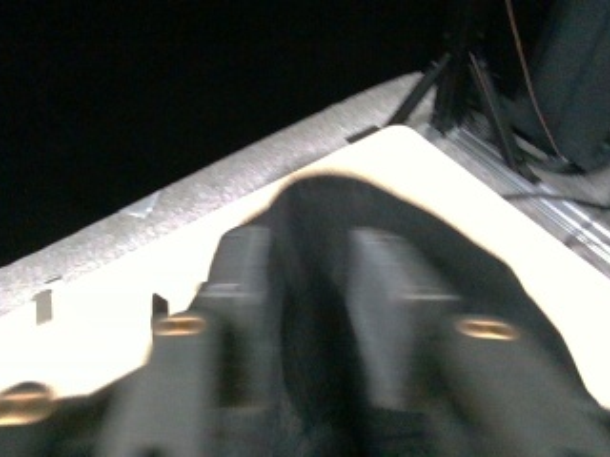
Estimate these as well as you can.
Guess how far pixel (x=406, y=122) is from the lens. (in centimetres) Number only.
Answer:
147.8
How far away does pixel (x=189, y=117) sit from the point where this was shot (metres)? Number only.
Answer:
1.103
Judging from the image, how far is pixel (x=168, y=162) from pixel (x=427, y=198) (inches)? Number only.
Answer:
34.4
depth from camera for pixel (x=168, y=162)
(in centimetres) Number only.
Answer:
116.5
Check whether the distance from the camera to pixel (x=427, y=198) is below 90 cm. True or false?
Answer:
True
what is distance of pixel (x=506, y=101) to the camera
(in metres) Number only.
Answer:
1.326
